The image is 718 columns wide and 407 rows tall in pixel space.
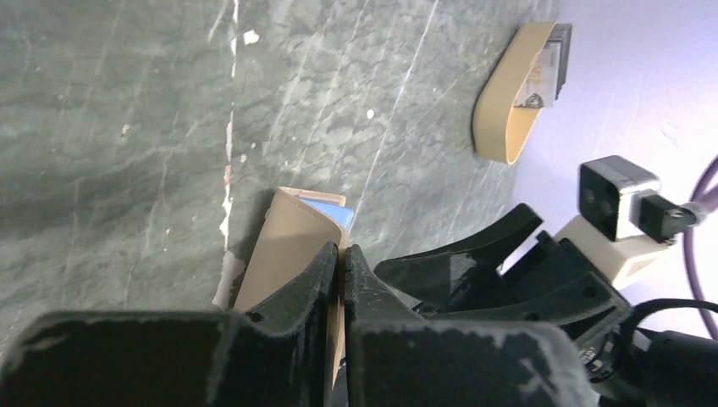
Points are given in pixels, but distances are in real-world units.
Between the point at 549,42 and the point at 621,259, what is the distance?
0.329m

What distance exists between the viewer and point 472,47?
37.5 centimetres

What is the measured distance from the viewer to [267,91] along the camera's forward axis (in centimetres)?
19.5

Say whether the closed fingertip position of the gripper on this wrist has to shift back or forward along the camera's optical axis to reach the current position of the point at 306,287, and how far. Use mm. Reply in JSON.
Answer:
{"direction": "back", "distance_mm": 53}

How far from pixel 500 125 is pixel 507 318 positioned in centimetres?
26.5

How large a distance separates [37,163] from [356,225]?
0.681 ft

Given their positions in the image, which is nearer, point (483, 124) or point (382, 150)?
point (382, 150)

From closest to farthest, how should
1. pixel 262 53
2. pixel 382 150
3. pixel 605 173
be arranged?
1. pixel 262 53
2. pixel 605 173
3. pixel 382 150

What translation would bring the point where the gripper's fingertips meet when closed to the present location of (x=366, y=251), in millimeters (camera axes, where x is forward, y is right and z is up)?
(173, 13, -23)

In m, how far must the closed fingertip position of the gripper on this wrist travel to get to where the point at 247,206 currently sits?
0.082

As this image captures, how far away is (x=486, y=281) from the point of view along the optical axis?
0.877ft

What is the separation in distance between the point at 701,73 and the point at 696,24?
0.237 feet

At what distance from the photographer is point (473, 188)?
50.2 cm

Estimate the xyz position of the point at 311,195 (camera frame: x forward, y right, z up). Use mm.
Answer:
(237, -30, 7)

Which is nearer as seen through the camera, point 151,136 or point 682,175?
point 151,136

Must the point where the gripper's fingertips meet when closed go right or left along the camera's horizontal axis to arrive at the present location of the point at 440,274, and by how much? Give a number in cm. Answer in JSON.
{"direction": "right", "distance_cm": 6.5}

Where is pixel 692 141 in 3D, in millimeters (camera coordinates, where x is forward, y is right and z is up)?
(557, 515, 99)

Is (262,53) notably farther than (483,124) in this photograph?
No

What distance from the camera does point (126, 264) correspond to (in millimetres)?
162

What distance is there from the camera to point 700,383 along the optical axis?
200 mm

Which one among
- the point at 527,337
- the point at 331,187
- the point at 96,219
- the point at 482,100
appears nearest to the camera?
the point at 527,337

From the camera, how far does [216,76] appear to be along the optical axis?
17.1cm

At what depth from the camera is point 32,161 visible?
0.127 m

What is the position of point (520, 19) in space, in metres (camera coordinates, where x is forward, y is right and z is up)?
(0.463, 0.207, 0.238)

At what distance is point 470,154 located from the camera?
0.454m

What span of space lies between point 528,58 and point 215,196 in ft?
1.281

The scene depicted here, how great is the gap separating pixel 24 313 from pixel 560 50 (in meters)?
0.526
